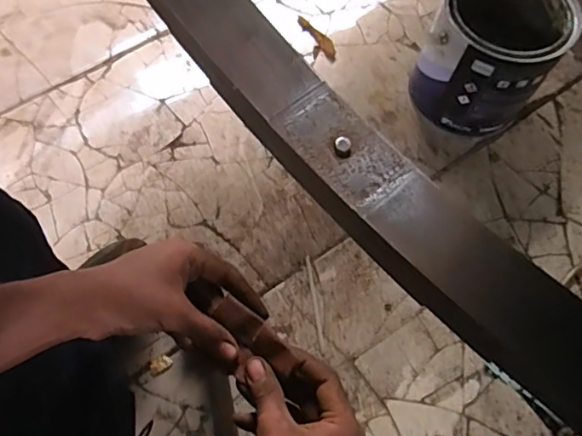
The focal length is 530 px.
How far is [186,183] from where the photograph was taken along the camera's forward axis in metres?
0.67

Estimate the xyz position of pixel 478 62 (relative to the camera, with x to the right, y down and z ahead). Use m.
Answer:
(0.204, -0.170, 0.593)

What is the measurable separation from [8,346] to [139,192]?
0.32 metres

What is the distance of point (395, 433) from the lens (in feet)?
1.86

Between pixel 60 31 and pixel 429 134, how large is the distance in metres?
0.53

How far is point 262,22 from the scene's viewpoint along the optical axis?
42.7cm

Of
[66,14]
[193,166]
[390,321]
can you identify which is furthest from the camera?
[66,14]

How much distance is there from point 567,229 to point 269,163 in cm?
36.7

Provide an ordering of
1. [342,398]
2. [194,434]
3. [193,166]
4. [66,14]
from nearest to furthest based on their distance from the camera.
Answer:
1. [342,398]
2. [194,434]
3. [193,166]
4. [66,14]

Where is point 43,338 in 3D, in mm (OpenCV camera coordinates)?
(-176, 86, 370)

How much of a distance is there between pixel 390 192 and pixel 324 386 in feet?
0.50

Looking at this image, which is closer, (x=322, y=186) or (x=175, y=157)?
(x=322, y=186)

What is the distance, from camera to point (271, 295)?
61.7 cm

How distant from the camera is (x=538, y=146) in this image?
70.2 centimetres

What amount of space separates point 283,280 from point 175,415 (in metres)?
0.19

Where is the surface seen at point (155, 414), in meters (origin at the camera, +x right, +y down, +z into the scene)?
(-0.141, 0.203, 0.549)

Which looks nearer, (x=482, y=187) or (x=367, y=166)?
(x=367, y=166)

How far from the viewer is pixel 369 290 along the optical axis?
2.049ft

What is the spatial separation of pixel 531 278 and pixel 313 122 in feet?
0.63

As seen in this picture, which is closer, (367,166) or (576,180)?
(367,166)

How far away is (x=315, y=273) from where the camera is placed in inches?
24.79

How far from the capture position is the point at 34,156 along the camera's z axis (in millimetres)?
661

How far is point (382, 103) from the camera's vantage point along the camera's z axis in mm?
725
